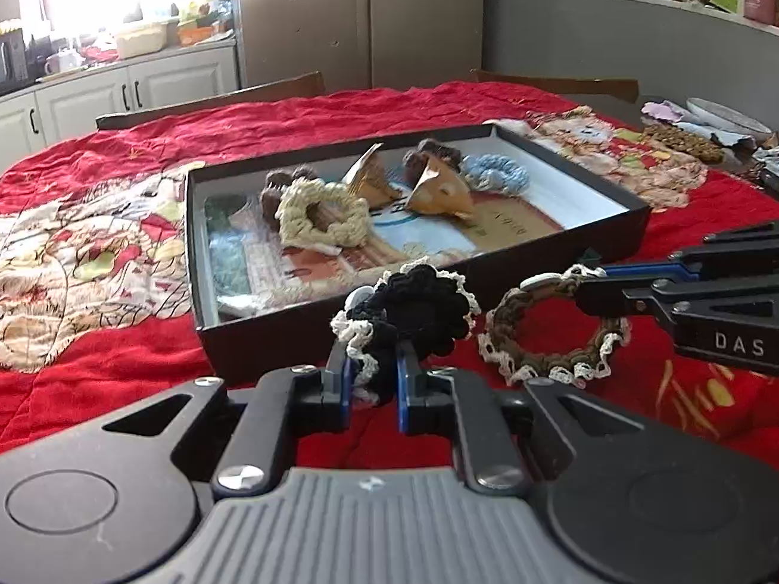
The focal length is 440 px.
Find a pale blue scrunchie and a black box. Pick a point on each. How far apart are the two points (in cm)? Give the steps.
Pale blue scrunchie: at (485, 171), depth ~ 37.5 cm
Black box: at (607, 220), depth ~ 27.1 cm
Gap in the image plane ~ 7.7 cm
Depth gap = 37.5 - 27.1 = 10.4 cm
Straight-line distance = sqrt(gap in the image plane**2 + depth gap**2) = sqrt(7.7**2 + 10.4**2) = 12.9 cm
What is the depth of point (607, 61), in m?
1.130
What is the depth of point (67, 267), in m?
0.305
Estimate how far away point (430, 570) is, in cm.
4.1
